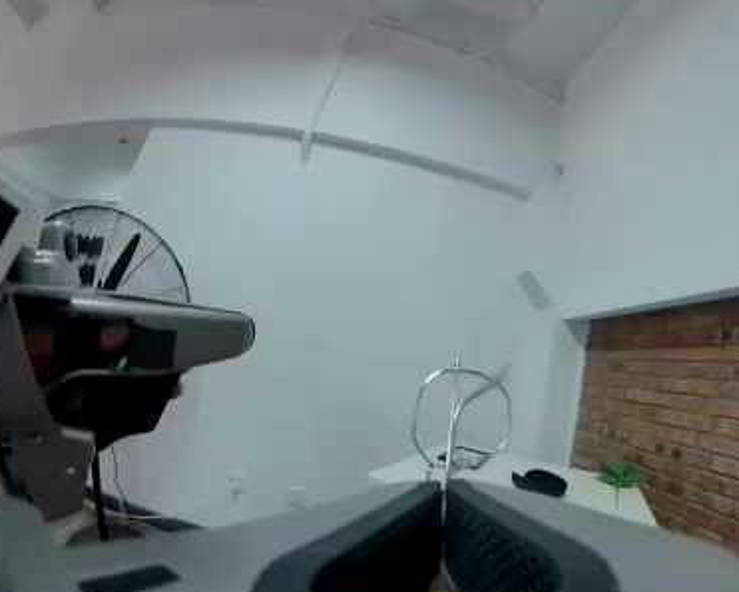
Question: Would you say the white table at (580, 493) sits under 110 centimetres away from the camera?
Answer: Yes

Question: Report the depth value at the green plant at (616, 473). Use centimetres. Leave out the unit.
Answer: 66.2

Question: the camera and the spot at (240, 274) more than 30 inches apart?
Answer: Yes

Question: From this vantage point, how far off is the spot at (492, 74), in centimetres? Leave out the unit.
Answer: 167.0

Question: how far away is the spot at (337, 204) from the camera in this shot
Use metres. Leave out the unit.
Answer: 1.524

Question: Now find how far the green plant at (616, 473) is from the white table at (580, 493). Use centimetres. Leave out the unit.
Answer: 17.9

